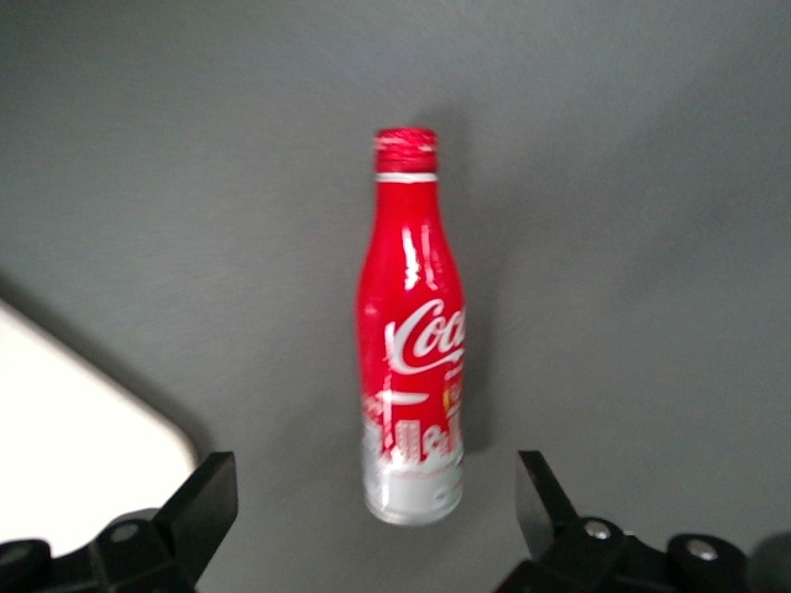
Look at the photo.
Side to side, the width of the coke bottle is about 4.6 cm.
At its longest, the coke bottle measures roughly 16.9 cm.
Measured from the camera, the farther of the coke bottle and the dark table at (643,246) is the dark table.
